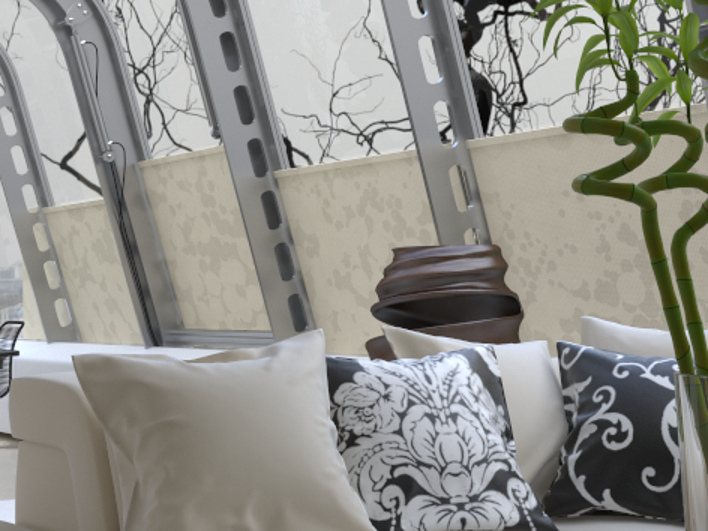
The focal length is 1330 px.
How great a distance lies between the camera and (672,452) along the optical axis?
3.24 metres

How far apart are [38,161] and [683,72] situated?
8.42 metres

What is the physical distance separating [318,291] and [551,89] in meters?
2.10

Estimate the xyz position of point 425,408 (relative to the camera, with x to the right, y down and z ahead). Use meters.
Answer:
(0.16, 0.33, 3.10)

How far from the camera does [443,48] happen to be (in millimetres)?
6055

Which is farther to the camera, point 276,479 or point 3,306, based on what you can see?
point 3,306

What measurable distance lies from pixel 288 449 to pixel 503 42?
3381 mm

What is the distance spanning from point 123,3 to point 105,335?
2.61 m

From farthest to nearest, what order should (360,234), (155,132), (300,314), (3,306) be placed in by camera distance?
(3,306) > (155,132) > (300,314) > (360,234)

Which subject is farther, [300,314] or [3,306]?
[3,306]

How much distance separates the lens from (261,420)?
2.83m

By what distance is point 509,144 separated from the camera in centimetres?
587

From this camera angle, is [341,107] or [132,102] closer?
[341,107]

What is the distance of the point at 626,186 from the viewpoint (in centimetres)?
163

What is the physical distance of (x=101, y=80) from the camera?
8.31 metres

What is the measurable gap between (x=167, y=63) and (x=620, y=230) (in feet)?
11.3

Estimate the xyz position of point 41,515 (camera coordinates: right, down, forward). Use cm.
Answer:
(-79, 63, 330)

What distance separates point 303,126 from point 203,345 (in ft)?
6.04

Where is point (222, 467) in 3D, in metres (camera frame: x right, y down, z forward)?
(-0.27, 0.42, 2.75)

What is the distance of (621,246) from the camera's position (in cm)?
556

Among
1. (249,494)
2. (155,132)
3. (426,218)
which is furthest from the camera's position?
(155,132)

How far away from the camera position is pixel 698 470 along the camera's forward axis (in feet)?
5.30

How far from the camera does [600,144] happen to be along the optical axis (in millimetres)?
5482
